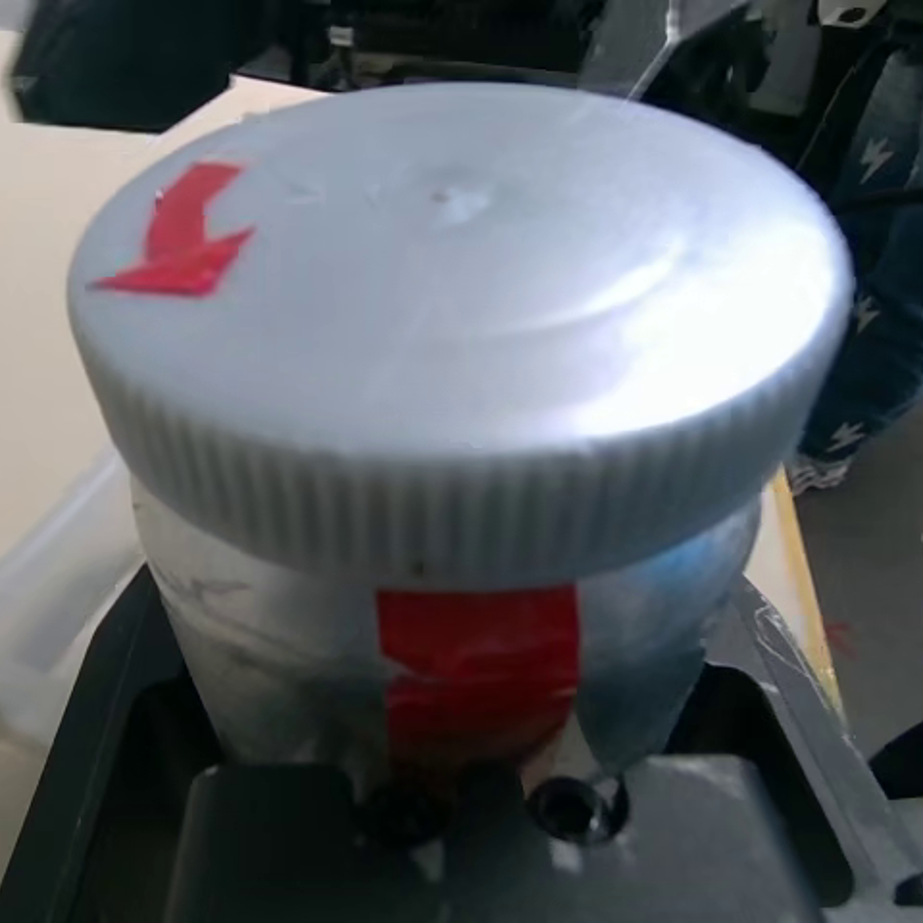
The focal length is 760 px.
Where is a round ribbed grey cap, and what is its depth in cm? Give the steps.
Pixel: (458, 318)
Endpoints: (75, 335), (839, 335)
Span in the image = 839 − 75 = 764 px
Physical span ≈ 5.7 cm
Distance = focal length × physical span / span in the image = 760 × 5.7 / 764 = 5.7 cm
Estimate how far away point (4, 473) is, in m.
0.277
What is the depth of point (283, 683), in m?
0.066
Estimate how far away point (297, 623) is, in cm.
6.1
